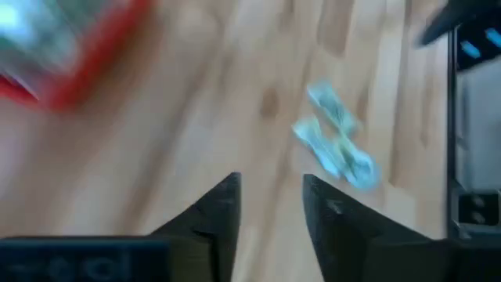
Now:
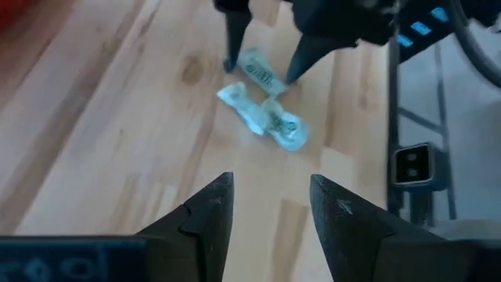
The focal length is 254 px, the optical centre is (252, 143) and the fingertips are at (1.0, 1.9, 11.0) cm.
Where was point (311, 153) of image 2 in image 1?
[378, 192]
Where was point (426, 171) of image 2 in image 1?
[495, 219]
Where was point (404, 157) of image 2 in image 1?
[469, 200]
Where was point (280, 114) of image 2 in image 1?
[351, 151]
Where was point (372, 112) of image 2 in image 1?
[432, 147]
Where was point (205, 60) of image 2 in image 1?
[282, 92]
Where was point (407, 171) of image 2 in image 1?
[472, 215]
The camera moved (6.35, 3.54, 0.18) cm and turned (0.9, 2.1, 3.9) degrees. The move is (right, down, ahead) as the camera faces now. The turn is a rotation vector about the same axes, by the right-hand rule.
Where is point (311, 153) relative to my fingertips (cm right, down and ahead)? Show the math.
In image 1: (378, 192)
Lens distortion: small
With the camera's turn undone = (378, 192) rotated by (-0.9, -2.1, -3.9) degrees = (370, 187)
Shift in x = 370 - 311 = 59 px
Pixels from centre = 370 - 252 = 118 px
Depth = (focal length * move right - pixels from centre * move ahead) / shift = (254 * 6.35 - 118 * 0.18) / 59 = (1612.9 - 21.24) / 59 = 1591.66 / 59 = 27.0 cm
Right of the camera = (x - centre x) * depth / focal length = (311 - 252) * 27.0 / 254 = 6.3 cm
Down from the camera = (y - centre y) * depth / focal length = (153 - 143) * 27.0 / 254 = 1.1 cm
Offset = (right, down, depth) - fingertips = (6.3, 1.1, 27.0) - (1.0, 1.9, 11.0) = (5.3, -0.8, 16.0) cm
Would the fingertips close on that exact spot? no
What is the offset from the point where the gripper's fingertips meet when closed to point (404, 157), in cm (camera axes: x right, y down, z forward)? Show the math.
In image 1: (469, 200)
Lens distortion: small
With the camera's turn undone = (469, 200) rotated by (-0.9, -2.1, -3.9) degrees = (457, 188)
Shift in x = 457 - 404 = 53 px
Pixels from centre = 457 - 252 = 205 px
Depth = (focal length * move right - pixels from centre * move ahead) / shift = (254 * 6.35 - 205 * 0.18) / 53 = (1612.9 - 36.9) / 53 = 1576 / 53 = 29.7 cm
Right of the camera = (x - centre x) * depth / focal length = (404 - 252) * 29.7 / 254 = 17.8 cm
Down from the camera = (y - centre y) * depth / focal length = (157 - 143) * 29.7 / 254 = 1.6 cm
Offset = (right, down, depth) - fingertips = (17.8, 1.6, 29.7) - (1.0, 1.9, 11.0) = (16.8, -0.3, 18.7) cm
Would the fingertips close on that exact spot? no
